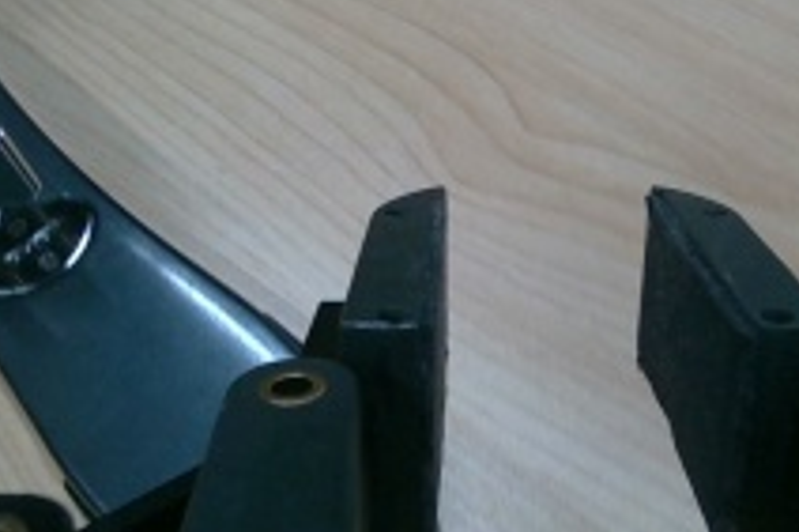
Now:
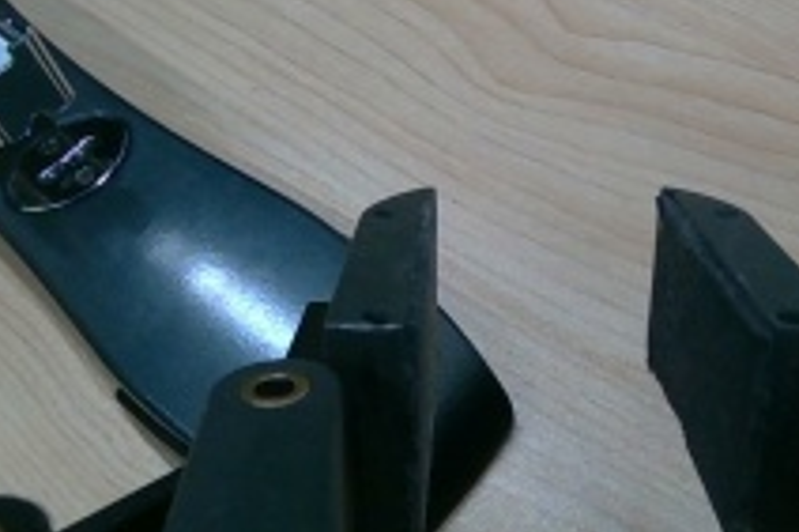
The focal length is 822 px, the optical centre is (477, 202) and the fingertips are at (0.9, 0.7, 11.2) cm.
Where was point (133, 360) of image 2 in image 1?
[79, 456]
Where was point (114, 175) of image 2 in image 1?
[78, 261]
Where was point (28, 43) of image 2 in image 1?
out of view
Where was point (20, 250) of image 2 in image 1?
out of view
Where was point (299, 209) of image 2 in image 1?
[252, 307]
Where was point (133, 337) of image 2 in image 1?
[82, 432]
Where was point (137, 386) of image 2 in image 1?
[81, 482]
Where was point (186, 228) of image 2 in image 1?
[144, 317]
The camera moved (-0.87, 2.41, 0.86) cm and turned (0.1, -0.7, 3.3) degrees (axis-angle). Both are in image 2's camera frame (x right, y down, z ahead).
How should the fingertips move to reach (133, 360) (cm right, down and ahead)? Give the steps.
Match in image 1: (79, 456)
Lens distortion: small
Corrected for the turn = (79, 456) rotated by (-0.1, 0.7, -3.3) degrees = (106, 478)
Disparity in y = 478 - 360 = 118 px
Pixels from centre = 478 - 202 = 276 px
Depth = (focal length × move down - pixels from centre × move ahead) / disparity = (822 × 2.41 - 276 × 0.86) / 118 = (1981.02 - 237.36) / 118 = 1743.66 / 118 = 14.8 cm
Right of the camera = (x - centre x) × depth / focal length = (133 - 477) × 14.8 / 822 = -6.2 cm
Down from the camera = (y - centre y) × depth / focal length = (360 - 202) × 14.8 / 822 = 2.8 cm
Offset = (right, down, depth) - fingertips = (-6.2, 2.8, 14.8) - (0.9, 0.7, 11.2) = (-7.1, 2.1, 3.6) cm
Between the fingers? no
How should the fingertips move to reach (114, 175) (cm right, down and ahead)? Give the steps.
Match in image 1: (78, 261)
Lens distortion: small
Corrected for the turn = (78, 261) rotated by (-0.1, 0.7, -3.3) degrees = (94, 285)
Disparity in y = 285 - 175 = 110 px
Pixels from centre = 285 - 202 = 83 px
Depth = (focal length × move down - pixels from centre × move ahead) / disparity = (822 × 2.41 - 83 × 0.86) / 110 = (1981.02 - 71.38) / 110 = 1909.64 / 110 = 17.4 cm
Right of the camera = (x - centre x) × depth / focal length = (114 - 477) × 17.4 / 822 = -7.7 cm
Down from the camera = (y - centre y) × depth / focal length = (175 - 202) × 17.4 / 822 = -0.6 cm
Offset = (right, down, depth) - fingertips = (-7.7, -0.6, 17.4) - (0.9, 0.7, 11.2) = (-8.6, -1.3, 6.2) cm
Between the fingers? no
